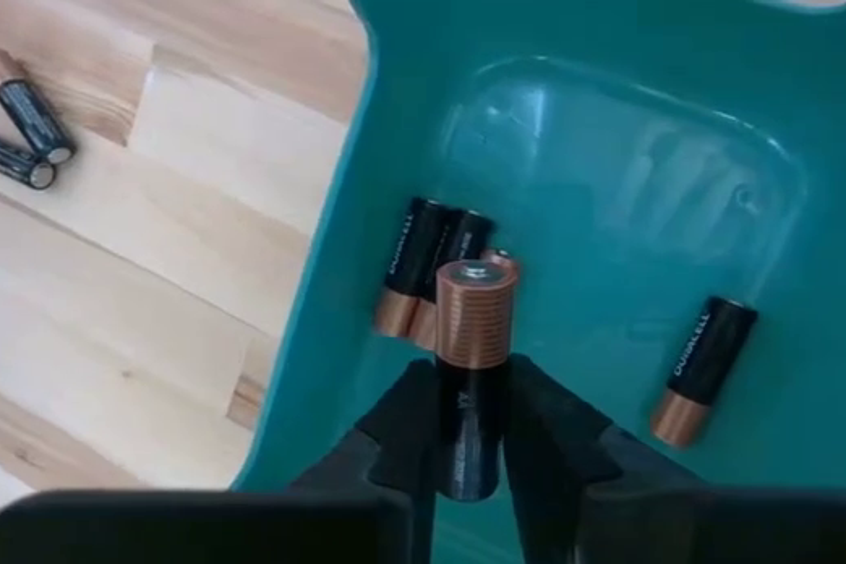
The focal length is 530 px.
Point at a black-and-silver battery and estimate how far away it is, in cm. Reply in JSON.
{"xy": [725, 321], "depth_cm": 15.7}
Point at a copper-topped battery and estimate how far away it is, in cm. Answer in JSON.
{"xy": [474, 281], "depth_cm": 9.3}
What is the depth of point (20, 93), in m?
0.21
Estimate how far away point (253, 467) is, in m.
0.16
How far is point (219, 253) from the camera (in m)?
0.21
